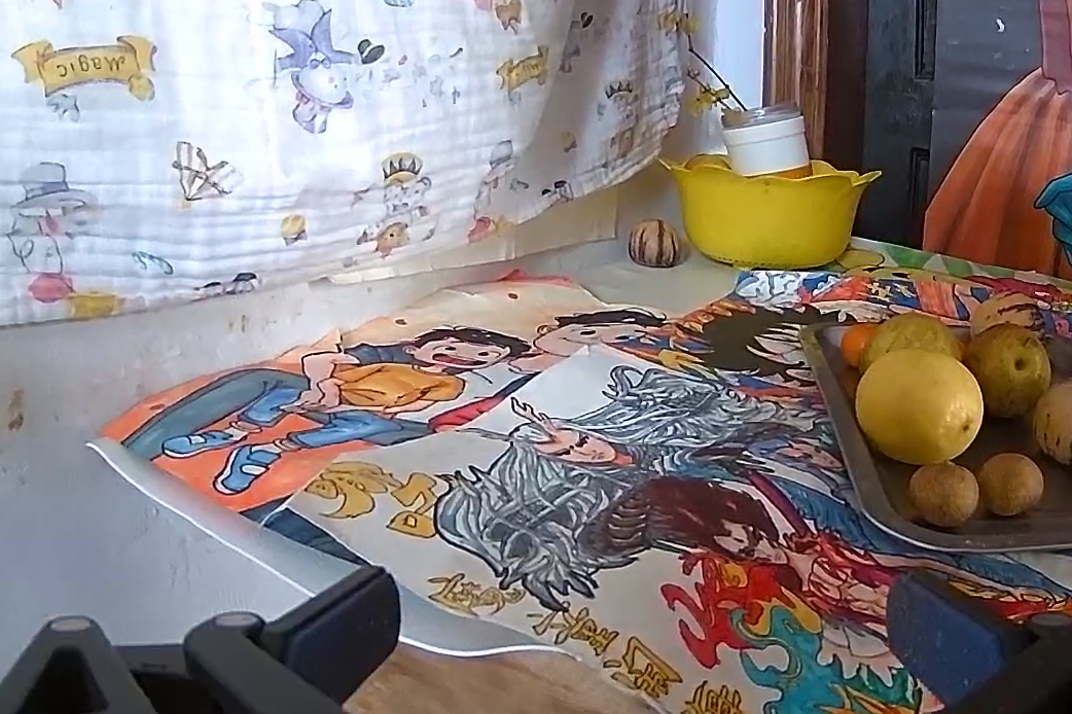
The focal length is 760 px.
the white-capped jar seen at (x=765, y=141), width
Roughly is fine. Don't use digits.
seventy-eight millimetres
i need the depth for the white-capped jar seen at (x=765, y=141)
Roughly is fine. Don't use digits.
six hundred ninety-three millimetres
Please report the distance between the lens and the yellow bowl seen at (x=742, y=220). Roughly is fine. Don't use digits.
six hundred ninety-nine millimetres
